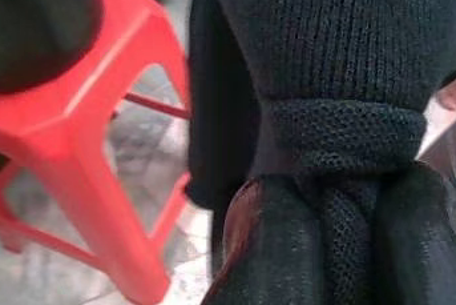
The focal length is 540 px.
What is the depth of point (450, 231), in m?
0.069
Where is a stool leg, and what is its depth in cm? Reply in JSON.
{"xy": [80, 180], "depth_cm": 65.3}
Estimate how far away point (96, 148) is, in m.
0.650
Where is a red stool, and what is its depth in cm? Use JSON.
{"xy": [47, 127], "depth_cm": 59.9}
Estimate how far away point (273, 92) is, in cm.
8.4
